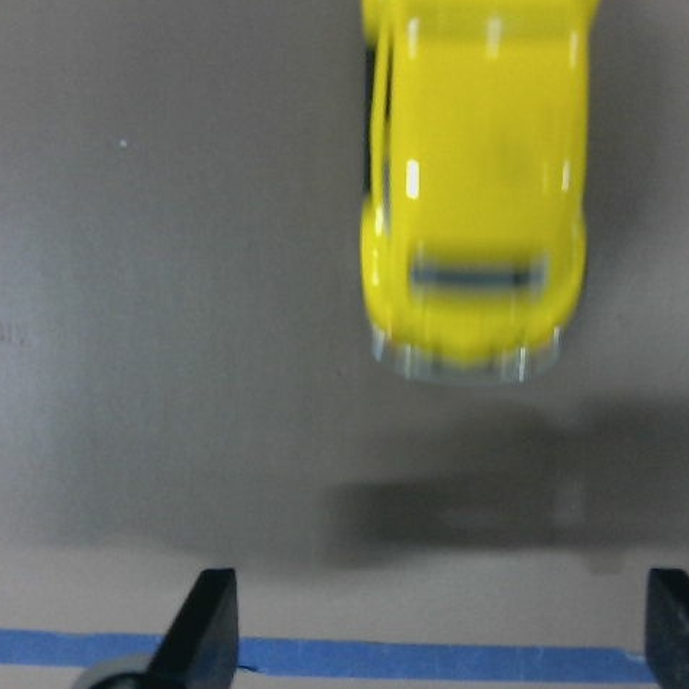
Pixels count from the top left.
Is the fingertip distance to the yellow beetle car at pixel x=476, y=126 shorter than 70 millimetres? No
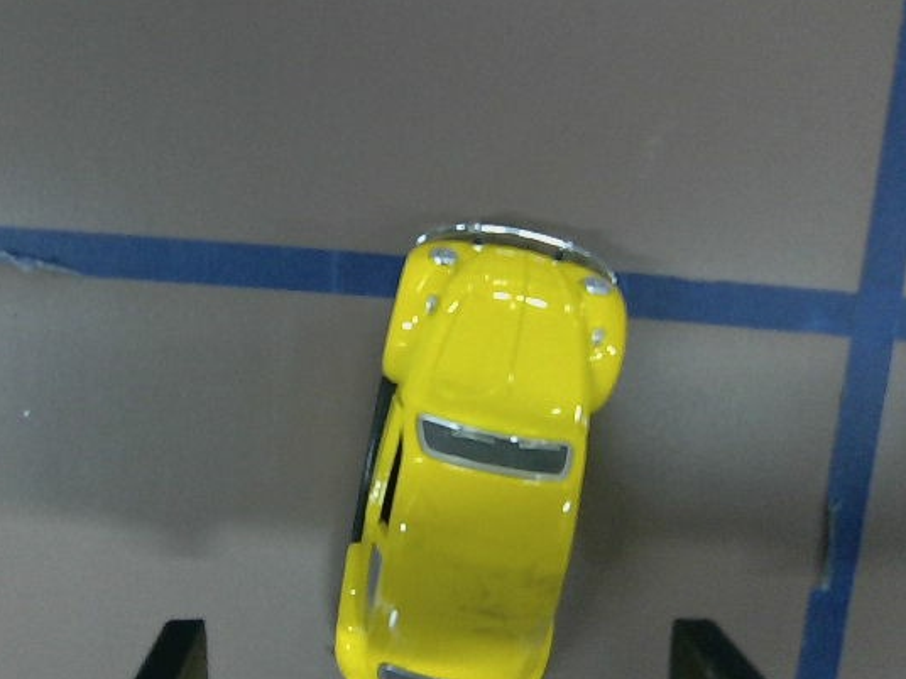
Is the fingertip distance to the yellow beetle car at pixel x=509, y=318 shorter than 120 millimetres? Yes
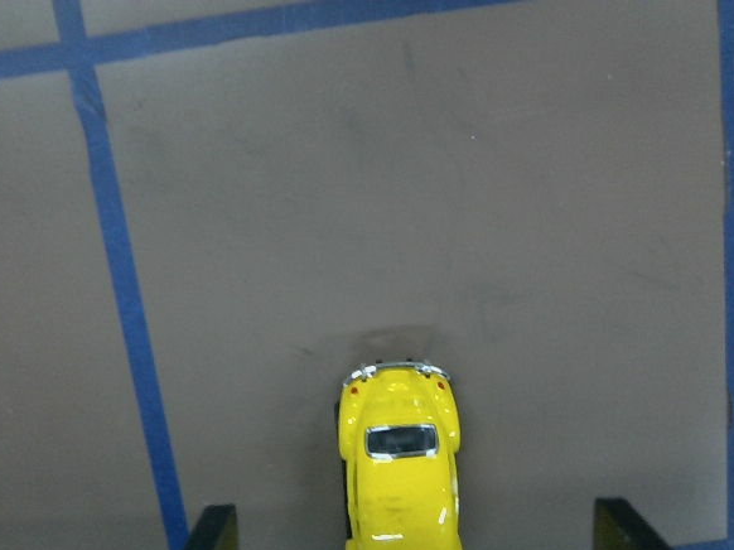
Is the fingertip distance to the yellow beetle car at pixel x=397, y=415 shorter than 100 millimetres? Yes
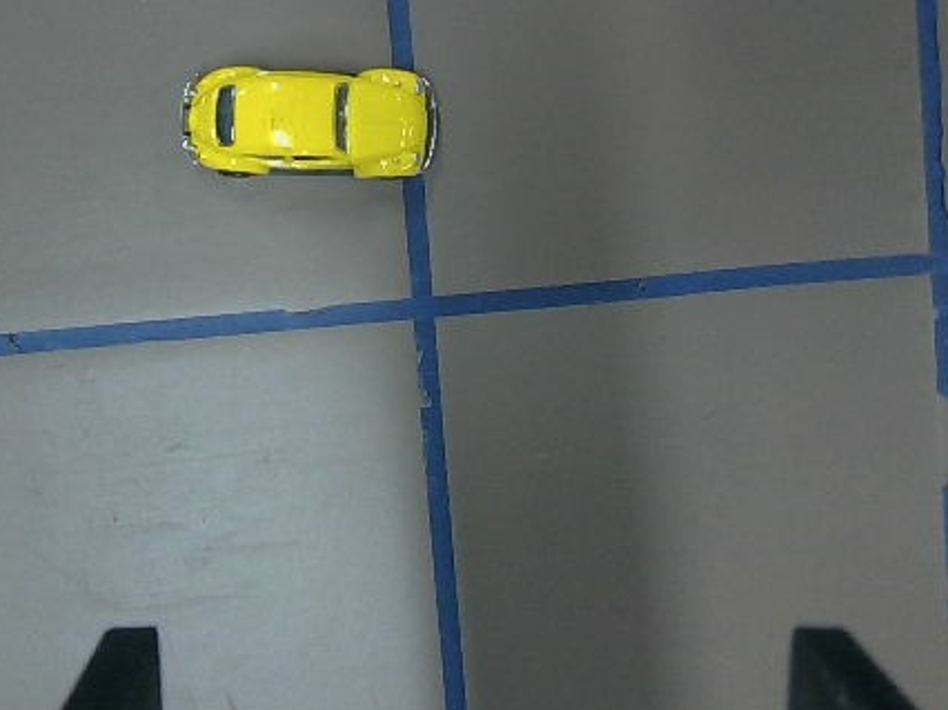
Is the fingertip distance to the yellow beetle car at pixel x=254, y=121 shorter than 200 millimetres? No
